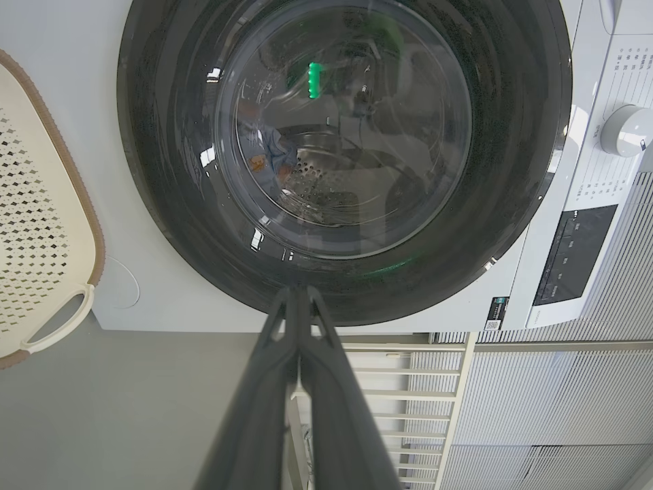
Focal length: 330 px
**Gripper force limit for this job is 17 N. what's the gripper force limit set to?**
17 N

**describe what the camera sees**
A sideways view of a white front-loading washer with a round dark door, a cream perforated basket at the left, a rack and blinds at the lower right, and a dark gripper in front.

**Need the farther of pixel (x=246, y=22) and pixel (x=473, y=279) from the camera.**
pixel (x=473, y=279)

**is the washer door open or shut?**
Shut

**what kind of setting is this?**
It looks like an indoor laundry area with a plain grey wall and window blinds.

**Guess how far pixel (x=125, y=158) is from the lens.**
about 0.39 meters

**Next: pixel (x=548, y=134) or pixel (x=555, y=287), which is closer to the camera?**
pixel (x=548, y=134)

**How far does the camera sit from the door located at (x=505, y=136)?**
about 0.34 meters

